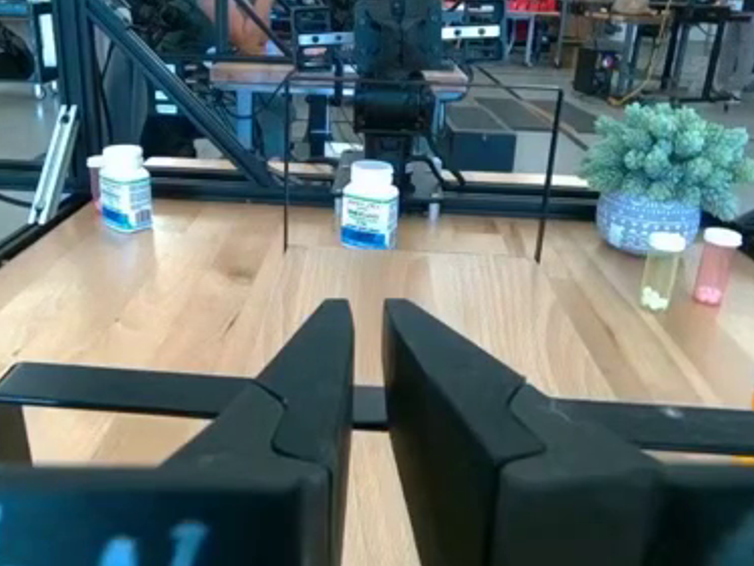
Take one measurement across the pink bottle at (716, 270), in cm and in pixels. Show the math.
True size ≈ 6.7 cm
Endpoints: (710, 305), (724, 227)
Size in the image = √((724 - 710)² + (305 - 227)²) = 79 px
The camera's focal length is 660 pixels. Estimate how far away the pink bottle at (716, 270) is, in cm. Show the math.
Depth = focal length · true size / size in the image = 660 · 6.7 / 79 = 56.0 cm
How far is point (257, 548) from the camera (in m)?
0.035
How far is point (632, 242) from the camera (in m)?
0.636
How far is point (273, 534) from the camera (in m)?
0.035
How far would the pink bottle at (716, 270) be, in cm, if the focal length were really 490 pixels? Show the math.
Depth = focal length · true size / size in the image = 490 · 6.7 / 79 = 41.6 cm
